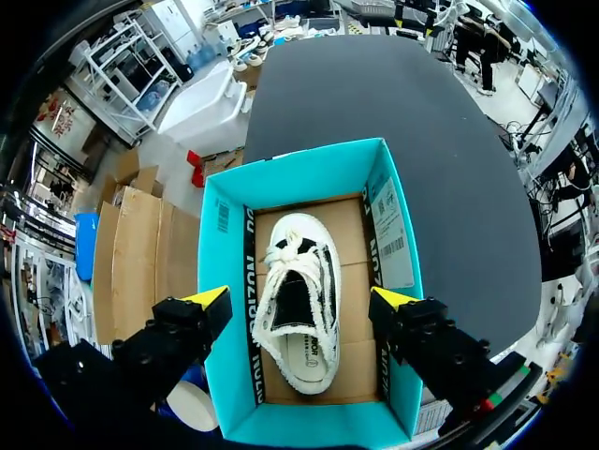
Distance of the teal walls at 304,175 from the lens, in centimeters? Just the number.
25.1
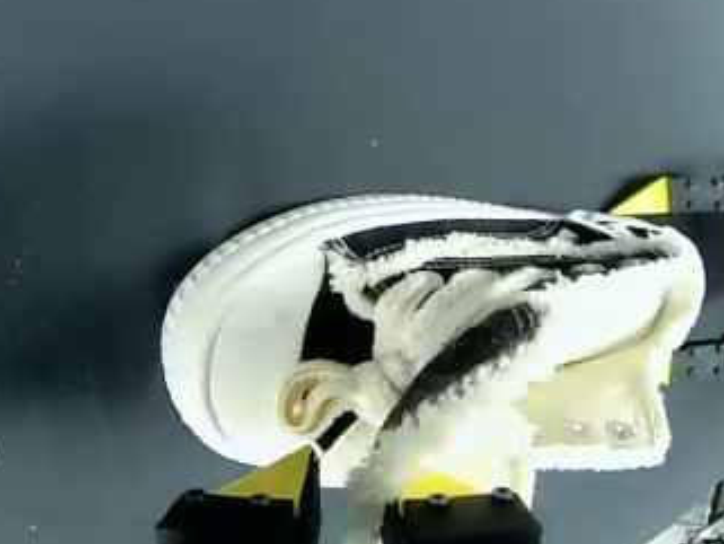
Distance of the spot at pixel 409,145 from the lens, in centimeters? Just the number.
20.4
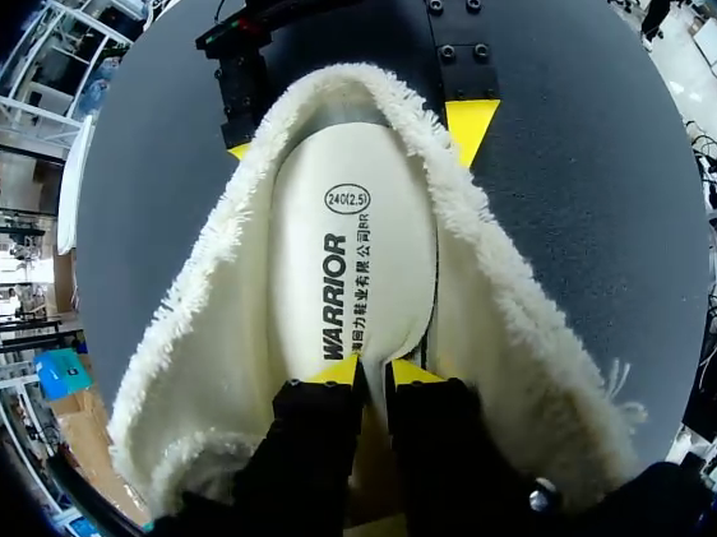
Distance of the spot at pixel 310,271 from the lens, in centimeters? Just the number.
9.7
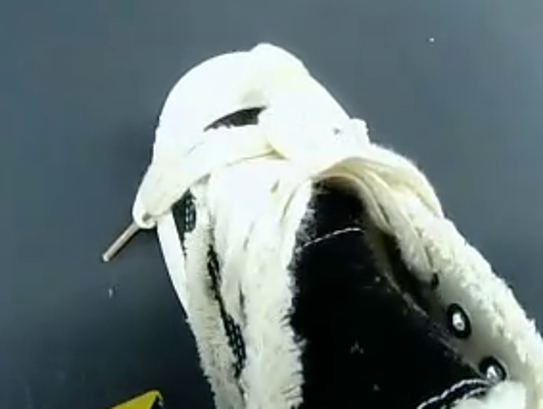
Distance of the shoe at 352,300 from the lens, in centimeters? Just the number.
8.7
